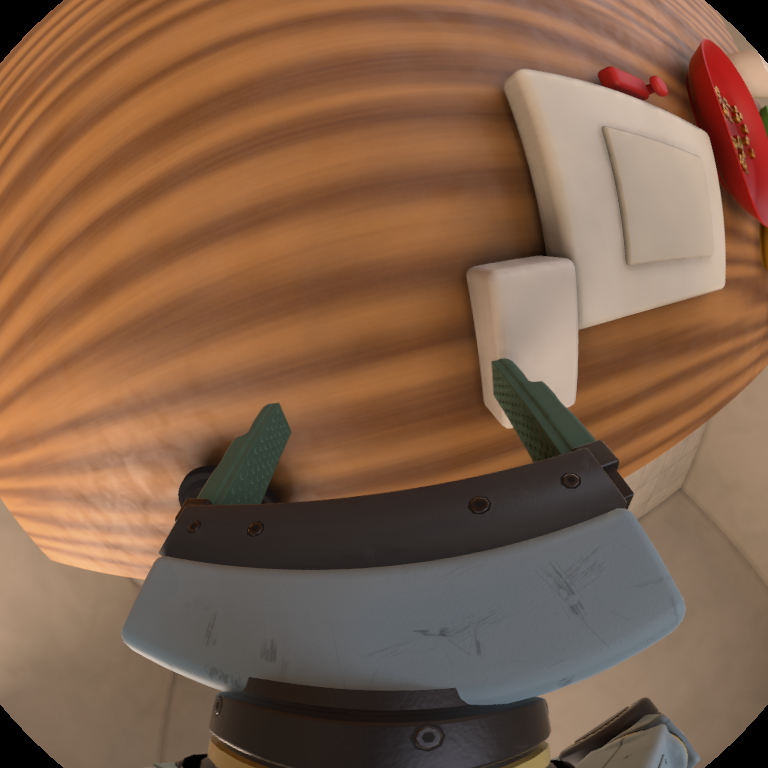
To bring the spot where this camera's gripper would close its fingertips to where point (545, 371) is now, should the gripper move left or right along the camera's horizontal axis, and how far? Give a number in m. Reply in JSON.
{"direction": "right", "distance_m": 0.096}

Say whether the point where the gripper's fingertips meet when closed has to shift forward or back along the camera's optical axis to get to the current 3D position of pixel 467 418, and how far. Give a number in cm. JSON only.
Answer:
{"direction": "forward", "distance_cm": 6.5}

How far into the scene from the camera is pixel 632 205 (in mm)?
127

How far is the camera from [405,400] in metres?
0.206

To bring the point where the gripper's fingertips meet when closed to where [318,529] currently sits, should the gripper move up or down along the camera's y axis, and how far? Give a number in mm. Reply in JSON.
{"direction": "down", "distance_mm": 23}

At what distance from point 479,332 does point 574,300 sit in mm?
63

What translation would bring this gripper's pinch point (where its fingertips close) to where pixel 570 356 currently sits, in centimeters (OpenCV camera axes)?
(11.4, -2.5, 0.8)

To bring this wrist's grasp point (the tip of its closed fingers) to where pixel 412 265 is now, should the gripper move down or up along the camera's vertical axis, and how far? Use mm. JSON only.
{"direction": "up", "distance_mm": 78}

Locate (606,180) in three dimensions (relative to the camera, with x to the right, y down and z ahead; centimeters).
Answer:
(14.3, -13.1, 12.4)

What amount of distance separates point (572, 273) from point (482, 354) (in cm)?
7.6

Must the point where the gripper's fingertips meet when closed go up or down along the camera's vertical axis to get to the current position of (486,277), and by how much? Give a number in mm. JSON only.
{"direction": "up", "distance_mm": 63}

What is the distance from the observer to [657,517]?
1.786 meters

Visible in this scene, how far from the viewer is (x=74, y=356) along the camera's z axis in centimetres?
15.8

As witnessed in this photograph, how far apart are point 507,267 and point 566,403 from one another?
0.326ft

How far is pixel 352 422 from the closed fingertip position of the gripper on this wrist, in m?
0.063

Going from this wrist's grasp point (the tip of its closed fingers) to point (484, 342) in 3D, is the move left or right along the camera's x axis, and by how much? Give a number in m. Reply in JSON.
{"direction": "right", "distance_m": 0.060}

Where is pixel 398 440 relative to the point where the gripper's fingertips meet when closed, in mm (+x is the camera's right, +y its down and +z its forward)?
(10, 34, 66)

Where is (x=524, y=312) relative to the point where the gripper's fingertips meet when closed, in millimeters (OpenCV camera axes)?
(75, -46, -6)

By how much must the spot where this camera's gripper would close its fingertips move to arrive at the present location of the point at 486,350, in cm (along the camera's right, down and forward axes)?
(6.2, -2.8, 2.3)

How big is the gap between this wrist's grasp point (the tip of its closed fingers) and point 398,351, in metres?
0.048
